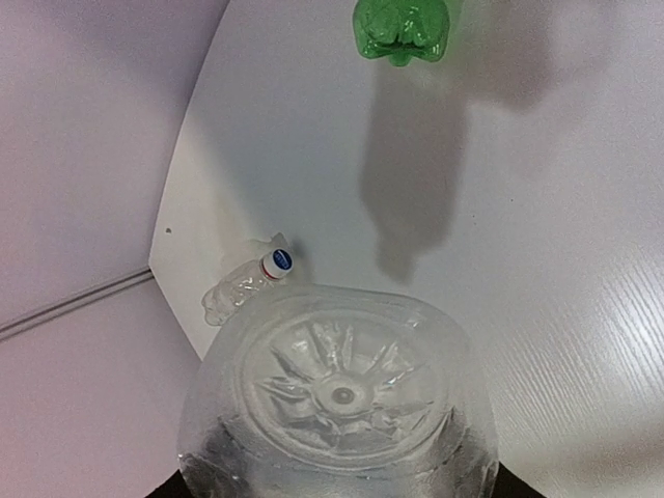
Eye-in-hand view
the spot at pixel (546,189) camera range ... 20.3 cm
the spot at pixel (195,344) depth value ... 72.0 cm
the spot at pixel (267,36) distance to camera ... 31.4 cm
